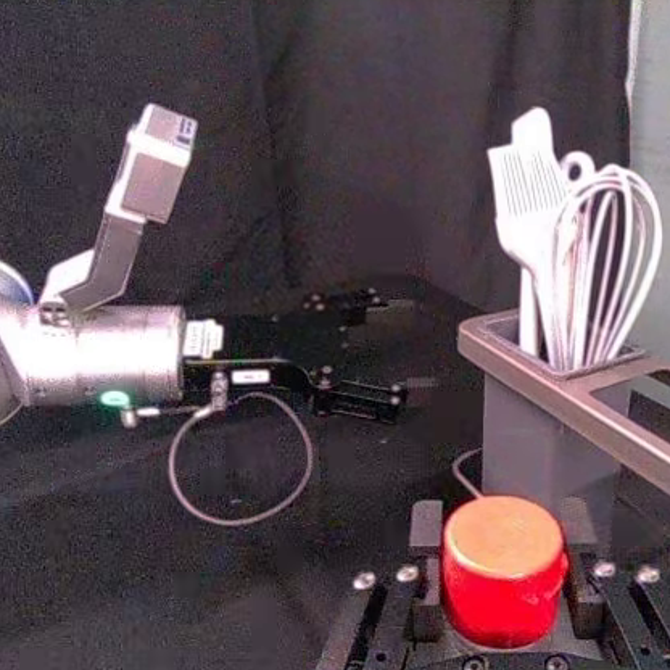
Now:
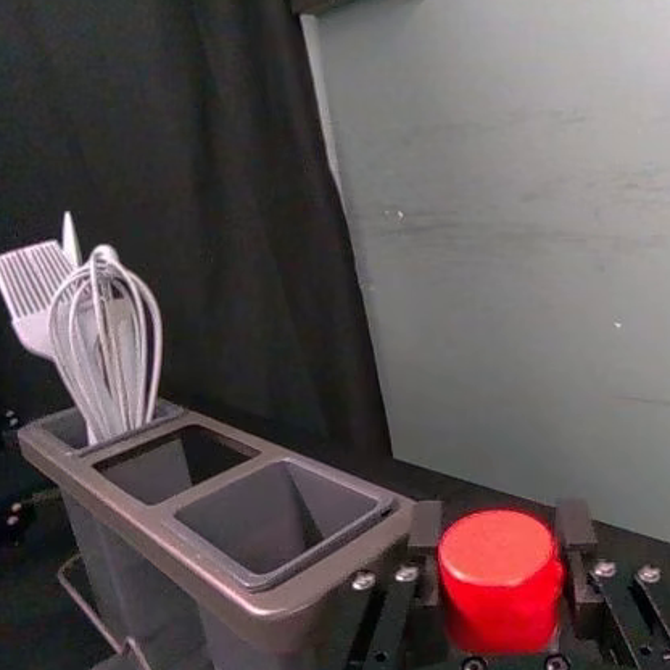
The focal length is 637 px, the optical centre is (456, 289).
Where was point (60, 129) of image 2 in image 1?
[390, 12]
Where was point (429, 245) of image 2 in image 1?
out of view
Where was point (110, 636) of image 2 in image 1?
hidden
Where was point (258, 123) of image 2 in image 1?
[569, 32]
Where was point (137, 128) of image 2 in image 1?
[458, 20]
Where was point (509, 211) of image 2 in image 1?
out of view
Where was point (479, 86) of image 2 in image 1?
out of view
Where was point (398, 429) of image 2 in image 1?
hidden
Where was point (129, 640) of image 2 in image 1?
hidden
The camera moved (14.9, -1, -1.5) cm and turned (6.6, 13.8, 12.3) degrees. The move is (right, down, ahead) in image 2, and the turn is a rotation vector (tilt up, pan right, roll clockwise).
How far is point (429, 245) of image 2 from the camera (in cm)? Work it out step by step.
In image 1: out of view, so can't triangulate
Depth by eye ≈ 88.3 cm
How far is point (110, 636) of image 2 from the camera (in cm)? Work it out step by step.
In image 1: hidden, so can't triangulate
Depth by eye ≈ 30.3 cm
